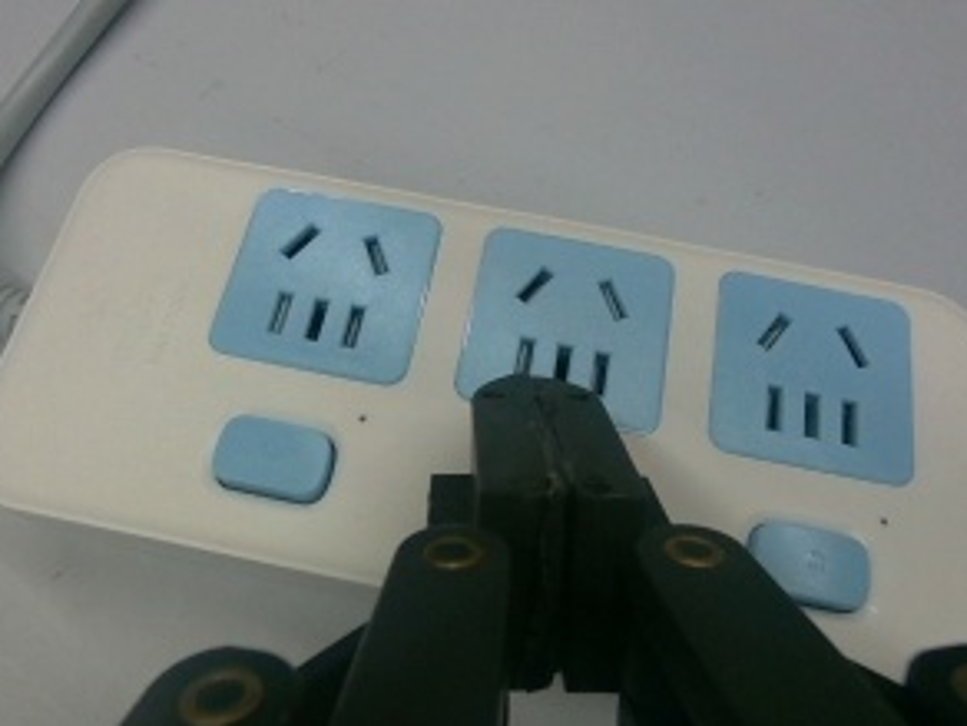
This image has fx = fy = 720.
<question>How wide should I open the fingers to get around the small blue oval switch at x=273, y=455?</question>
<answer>0.4 inches</answer>
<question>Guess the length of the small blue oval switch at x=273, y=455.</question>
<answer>0.7 inches</answer>
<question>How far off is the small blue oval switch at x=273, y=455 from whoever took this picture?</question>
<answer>4.4 inches</answer>
